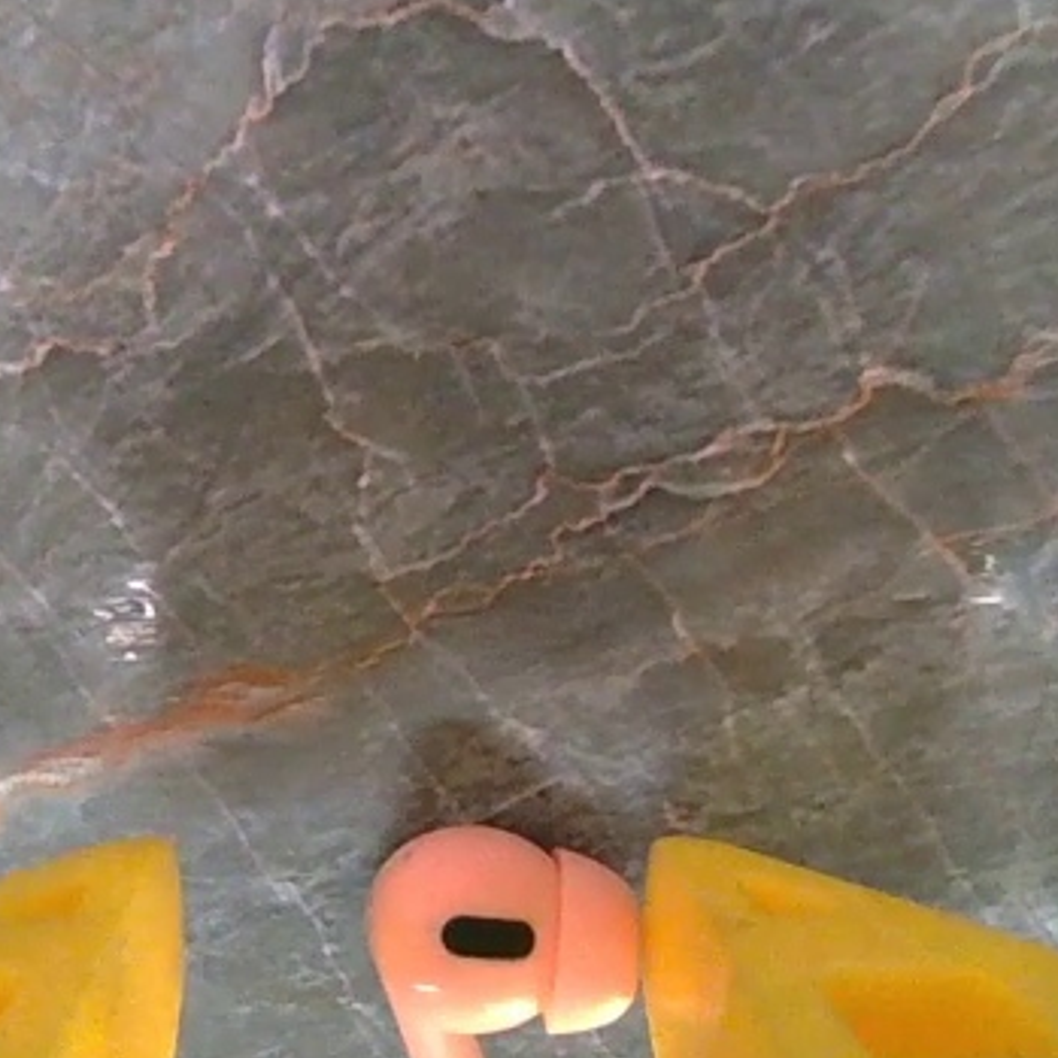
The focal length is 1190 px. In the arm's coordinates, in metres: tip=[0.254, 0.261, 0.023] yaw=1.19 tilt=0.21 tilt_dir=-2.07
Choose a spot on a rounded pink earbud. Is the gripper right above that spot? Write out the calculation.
Rounded pink earbud: at (501, 929)
Going straight down, the gripper lands at: (414, 893)
Gap right in the picture ~ 0.007 m
Gap up in the picture ~ -0.001 m
Picture right, in the arm's axes = (cos(yaw), sin(yaw)) = (cos(1.19), sin(1.19)) = (0.372, 0.928)
Picture up, in the arm's axes = (-sin(yaw), cos(yaw)) = (-0.928, 0.372)
Move = gap right * picture right + gap up * picture up = 0.007 * (0.372, 0.928) + (-0.001) * (-0.928, 0.372) = (0.004, 0.006) m
New position = tip + move = (0.254, 0.261) + (0.004, 0.006) = (0.258, 0.267) m
Length of the move = sqrt(0.004**2 + 0.006**2) = 0.007 m
Lined up (within 0.02 m)? 0.007 < 0.02, so yes
